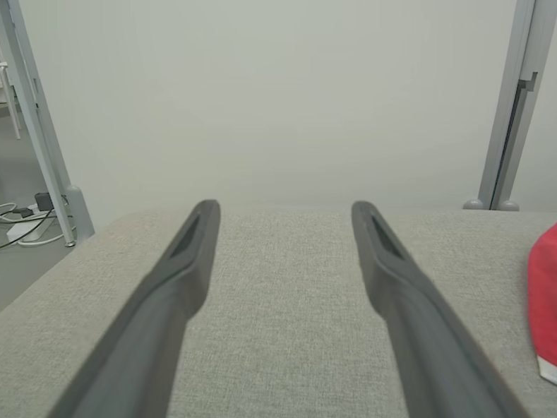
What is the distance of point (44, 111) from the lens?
2.701 ft

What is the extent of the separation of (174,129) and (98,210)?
0.344 m

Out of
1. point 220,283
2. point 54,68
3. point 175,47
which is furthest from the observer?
point 54,68

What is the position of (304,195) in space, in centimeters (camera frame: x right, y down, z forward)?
(6.1, -3.1, 78.9)

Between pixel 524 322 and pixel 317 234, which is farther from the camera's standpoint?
pixel 317 234

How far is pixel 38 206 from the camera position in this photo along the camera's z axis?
1257mm

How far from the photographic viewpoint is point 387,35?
599 millimetres

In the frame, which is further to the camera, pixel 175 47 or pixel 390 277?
pixel 175 47

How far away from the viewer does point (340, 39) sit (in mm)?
619

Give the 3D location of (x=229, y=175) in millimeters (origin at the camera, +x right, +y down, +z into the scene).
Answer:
(-113, -77, 805)

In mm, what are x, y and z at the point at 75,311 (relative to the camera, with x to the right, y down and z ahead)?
(-184, 93, 326)

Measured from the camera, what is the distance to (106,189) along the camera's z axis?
2.937 feet

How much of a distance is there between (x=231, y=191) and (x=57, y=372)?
22.96 inches

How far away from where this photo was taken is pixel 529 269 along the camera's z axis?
287mm

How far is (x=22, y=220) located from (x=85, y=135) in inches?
24.66

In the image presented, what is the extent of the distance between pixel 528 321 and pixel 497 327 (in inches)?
1.06

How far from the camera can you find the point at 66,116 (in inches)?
32.05

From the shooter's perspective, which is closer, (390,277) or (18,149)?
(390,277)

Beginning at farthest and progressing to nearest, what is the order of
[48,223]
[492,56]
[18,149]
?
[18,149], [48,223], [492,56]

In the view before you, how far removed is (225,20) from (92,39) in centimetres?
29.8

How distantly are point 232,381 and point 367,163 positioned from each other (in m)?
0.569

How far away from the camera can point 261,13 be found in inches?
24.61

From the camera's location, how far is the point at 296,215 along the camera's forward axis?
45.8 cm
